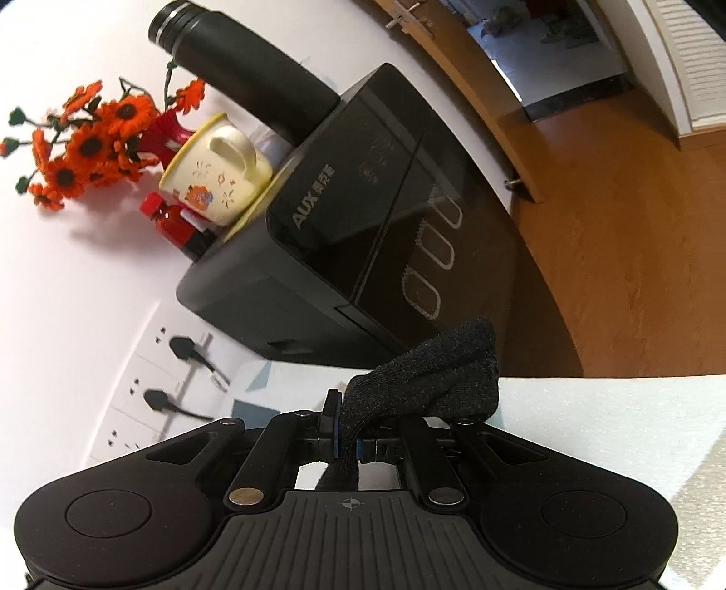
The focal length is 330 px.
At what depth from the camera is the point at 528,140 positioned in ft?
4.486

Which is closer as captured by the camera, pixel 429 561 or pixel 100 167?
pixel 429 561

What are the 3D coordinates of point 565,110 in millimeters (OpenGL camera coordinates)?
(1199, 1126, -1316)

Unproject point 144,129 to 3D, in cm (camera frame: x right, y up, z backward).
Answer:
(-23.9, 22.5, -31.0)

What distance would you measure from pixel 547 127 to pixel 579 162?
1.387 ft

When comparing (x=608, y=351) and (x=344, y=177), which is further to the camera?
(x=608, y=351)

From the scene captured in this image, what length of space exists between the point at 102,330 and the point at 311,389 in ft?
1.080

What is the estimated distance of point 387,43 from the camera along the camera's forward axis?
82.6cm

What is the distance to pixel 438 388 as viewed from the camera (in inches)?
4.26

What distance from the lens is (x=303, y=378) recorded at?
1.107ft

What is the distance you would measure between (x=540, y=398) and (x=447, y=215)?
26.5 cm

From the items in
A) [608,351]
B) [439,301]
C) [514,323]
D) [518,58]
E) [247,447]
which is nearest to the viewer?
[247,447]

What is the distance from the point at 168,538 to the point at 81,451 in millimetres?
494

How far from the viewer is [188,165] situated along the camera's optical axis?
27.7cm

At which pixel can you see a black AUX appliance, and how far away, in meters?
(363, 218), 0.282 meters

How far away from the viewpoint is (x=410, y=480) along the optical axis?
0.066 meters

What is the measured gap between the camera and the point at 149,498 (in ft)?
0.166

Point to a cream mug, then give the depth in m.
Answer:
[218, 177], 0.292 m

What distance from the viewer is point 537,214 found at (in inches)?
44.75
